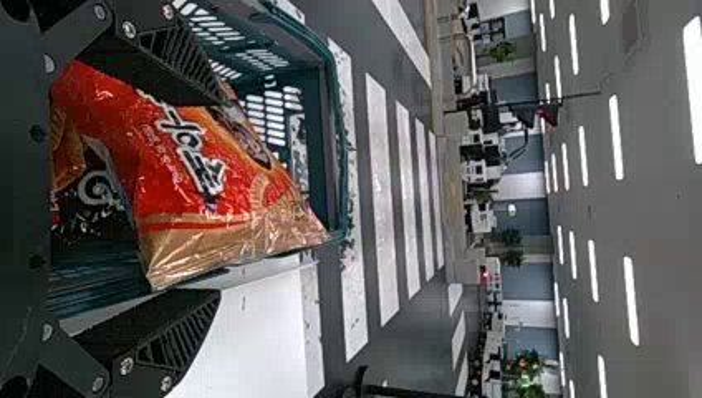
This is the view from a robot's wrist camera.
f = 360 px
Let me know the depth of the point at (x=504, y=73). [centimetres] 1341.4
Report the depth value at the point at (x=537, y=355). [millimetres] 9616
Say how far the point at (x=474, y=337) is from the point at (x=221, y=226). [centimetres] 1109.3
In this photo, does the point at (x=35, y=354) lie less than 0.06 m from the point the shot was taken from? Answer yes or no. No.
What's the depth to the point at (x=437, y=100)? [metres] 6.276
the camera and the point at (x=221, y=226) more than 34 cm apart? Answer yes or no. No.
